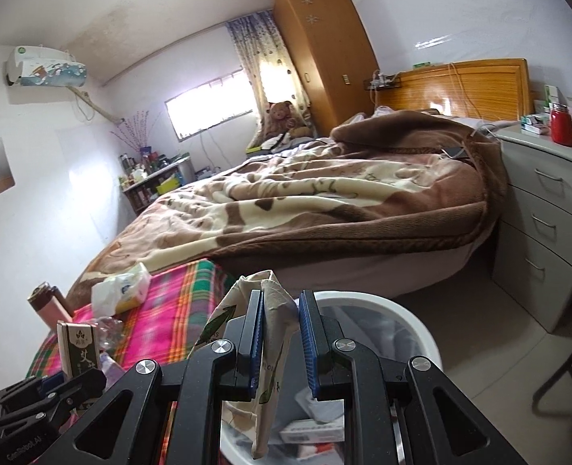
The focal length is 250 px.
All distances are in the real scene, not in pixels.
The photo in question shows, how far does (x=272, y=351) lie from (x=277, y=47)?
2.841 meters

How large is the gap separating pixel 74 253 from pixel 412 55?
2772mm

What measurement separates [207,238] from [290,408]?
589 millimetres

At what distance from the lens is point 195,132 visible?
2.490m

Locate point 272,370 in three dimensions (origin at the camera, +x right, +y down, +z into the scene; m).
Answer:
(-0.006, 0.061, 0.098)

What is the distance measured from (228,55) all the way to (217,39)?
0.261m

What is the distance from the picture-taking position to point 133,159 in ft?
7.872

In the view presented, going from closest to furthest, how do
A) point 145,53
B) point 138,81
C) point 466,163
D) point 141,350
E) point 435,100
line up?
1. point 141,350
2. point 466,163
3. point 435,100
4. point 145,53
5. point 138,81

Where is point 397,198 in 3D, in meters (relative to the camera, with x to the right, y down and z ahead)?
(0.301, -0.093, 0.618)

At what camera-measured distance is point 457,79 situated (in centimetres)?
87.0

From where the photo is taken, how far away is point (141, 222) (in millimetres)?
1188

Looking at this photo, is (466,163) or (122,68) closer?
(466,163)

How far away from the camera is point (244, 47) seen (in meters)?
2.078

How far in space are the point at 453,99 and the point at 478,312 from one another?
1066 mm

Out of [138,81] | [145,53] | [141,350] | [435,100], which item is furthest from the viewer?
[138,81]

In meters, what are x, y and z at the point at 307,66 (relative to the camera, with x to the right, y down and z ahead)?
(0.208, -1.486, 1.876)

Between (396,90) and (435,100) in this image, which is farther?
(396,90)

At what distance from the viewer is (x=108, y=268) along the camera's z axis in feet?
2.452

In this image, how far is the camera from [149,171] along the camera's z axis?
2.382 m

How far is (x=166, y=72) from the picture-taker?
7.019 feet

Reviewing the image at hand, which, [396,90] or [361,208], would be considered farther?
[396,90]

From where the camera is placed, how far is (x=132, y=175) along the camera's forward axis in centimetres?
223.7

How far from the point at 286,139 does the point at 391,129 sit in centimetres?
156.9
